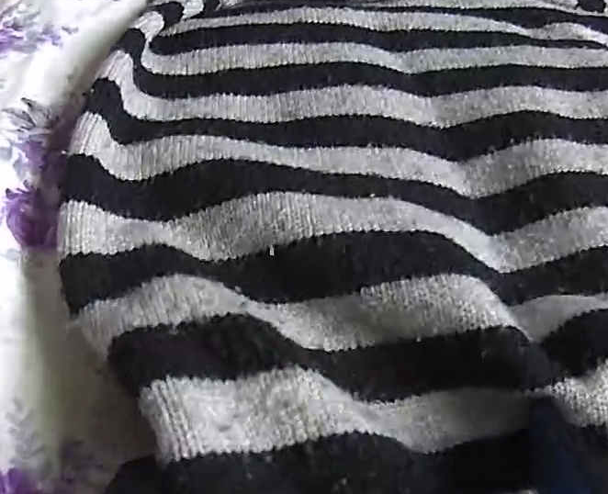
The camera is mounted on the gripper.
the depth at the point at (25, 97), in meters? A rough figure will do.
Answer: Looks like 0.15 m.
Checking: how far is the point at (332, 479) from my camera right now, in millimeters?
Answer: The camera is 92 mm from the point at (332, 479).
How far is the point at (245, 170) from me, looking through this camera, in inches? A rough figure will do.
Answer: Roughly 6 in from the viewpoint.
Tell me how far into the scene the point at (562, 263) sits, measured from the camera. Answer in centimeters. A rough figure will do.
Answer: Maybe 14 cm.
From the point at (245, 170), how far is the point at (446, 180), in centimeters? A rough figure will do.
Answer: Roughly 6 cm in a straight line.
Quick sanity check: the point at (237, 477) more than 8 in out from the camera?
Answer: Nope.
